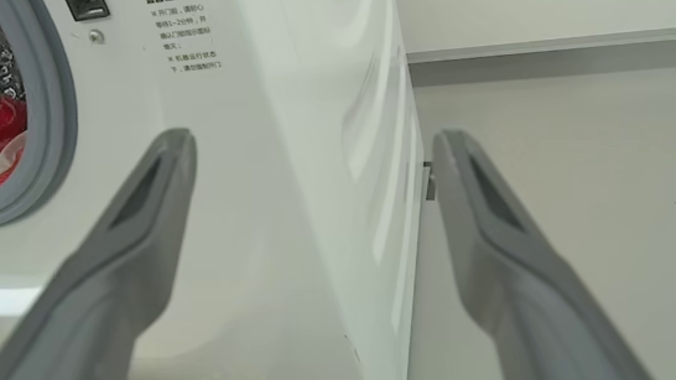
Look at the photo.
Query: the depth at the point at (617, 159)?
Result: 81.5 centimeters
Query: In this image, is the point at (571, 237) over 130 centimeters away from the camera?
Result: no
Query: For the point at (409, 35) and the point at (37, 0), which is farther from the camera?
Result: the point at (409, 35)
